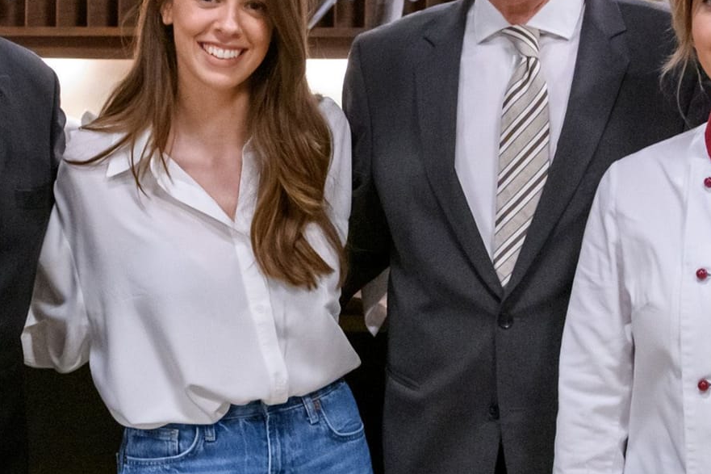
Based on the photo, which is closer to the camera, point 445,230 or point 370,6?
point 445,230

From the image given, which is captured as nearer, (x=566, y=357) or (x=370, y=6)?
(x=566, y=357)

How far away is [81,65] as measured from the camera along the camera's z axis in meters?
4.72

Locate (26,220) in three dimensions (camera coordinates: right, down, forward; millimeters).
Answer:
(-465, -24, 1850)

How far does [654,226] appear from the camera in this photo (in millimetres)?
1707

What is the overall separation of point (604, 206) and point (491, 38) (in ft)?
1.26

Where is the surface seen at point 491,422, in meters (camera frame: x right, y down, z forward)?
(0.19, 0.25, 1.86)

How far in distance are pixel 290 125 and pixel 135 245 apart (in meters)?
0.29

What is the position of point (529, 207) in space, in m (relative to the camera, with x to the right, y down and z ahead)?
(0.24, -0.04, 1.89)

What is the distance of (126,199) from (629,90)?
0.73 m

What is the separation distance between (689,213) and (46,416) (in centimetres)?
114

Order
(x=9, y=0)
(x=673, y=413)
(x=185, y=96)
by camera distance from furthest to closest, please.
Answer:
(x=9, y=0), (x=185, y=96), (x=673, y=413)

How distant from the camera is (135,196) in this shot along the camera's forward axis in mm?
1869

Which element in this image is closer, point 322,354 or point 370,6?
point 322,354

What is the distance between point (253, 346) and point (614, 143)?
1.90 ft

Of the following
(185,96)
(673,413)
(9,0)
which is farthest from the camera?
(9,0)

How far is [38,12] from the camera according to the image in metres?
4.59

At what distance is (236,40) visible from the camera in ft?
6.13

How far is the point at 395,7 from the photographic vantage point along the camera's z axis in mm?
4663

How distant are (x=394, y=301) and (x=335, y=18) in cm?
288

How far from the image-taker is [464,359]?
1.86 meters

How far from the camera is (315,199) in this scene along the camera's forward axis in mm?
1900

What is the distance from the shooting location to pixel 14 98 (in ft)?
6.32
